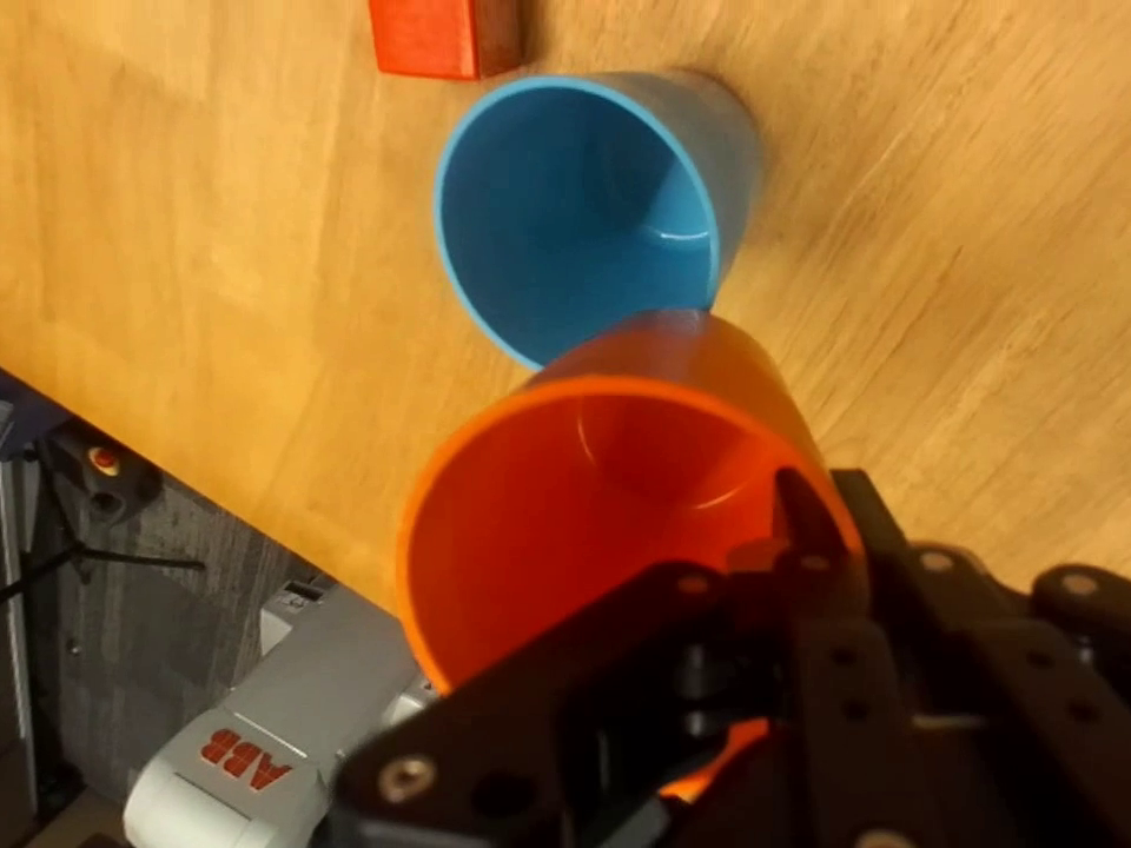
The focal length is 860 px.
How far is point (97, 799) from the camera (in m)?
2.618
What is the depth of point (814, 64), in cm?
24.9
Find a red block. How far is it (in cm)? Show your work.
Pixel: (448, 39)
Endpoints: (374, 40), (520, 40)
Span in pixels = 520 - 374 = 146 px
Physical span ~ 4.4 cm
Depth = focal length * physical span / span in pixels = 860 * 4.4 / 146 = 25.9 cm
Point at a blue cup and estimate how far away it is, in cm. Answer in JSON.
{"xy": [599, 166], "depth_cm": 27.6}
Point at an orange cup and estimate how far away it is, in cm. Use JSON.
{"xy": [604, 478], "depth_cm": 21.5}
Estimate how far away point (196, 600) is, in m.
1.894
